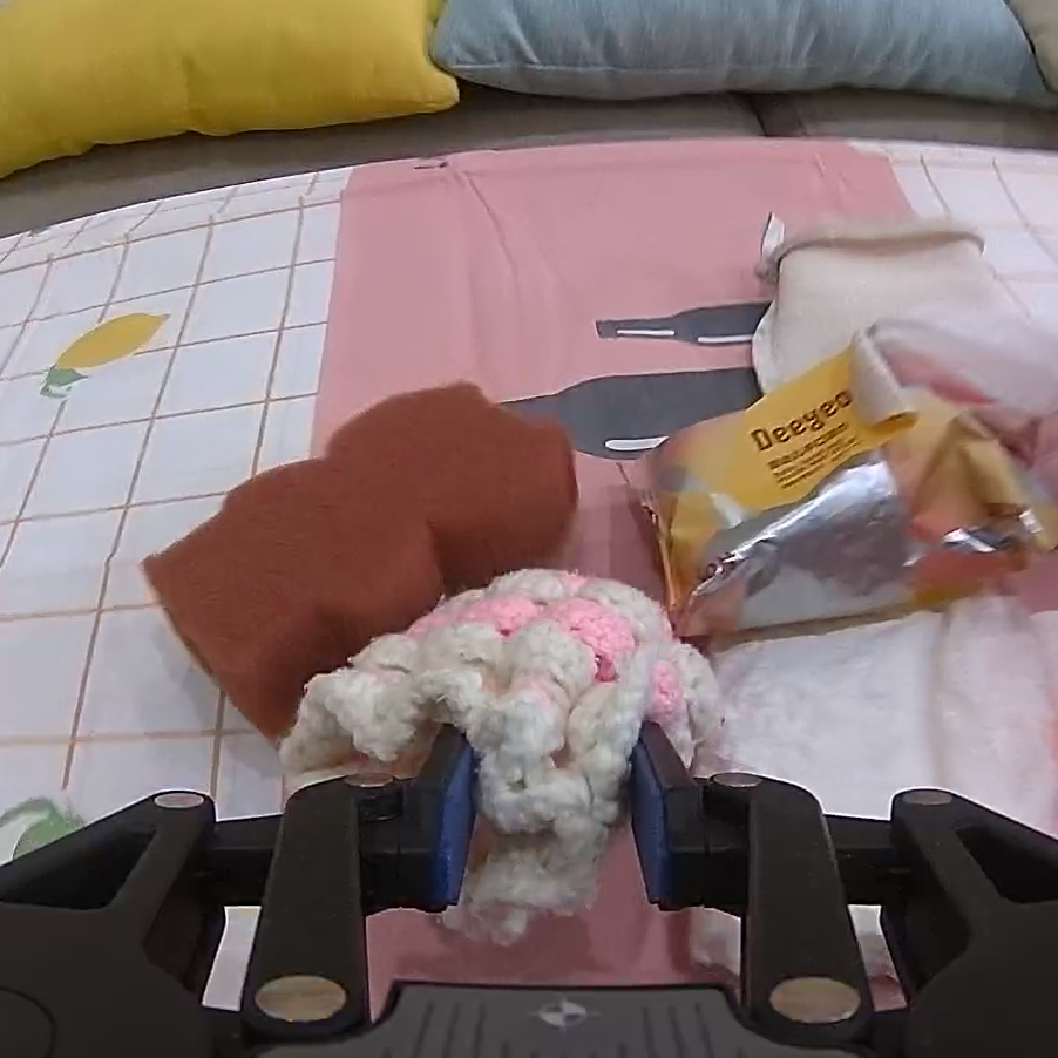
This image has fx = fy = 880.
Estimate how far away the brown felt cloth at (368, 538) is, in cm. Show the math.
Real size: about 11.7 cm
Opposite edges: (192, 653), (548, 423)
Size in pixels = sqrt((548 - 192)^2 + (653 - 423)^2) = 424 px
Distance from the camera = focal length * real size / size in pixels = 880 * 11.7 / 424 = 24.3 cm
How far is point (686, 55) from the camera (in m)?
0.475
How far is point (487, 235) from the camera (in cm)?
39.2
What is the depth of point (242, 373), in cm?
33.6
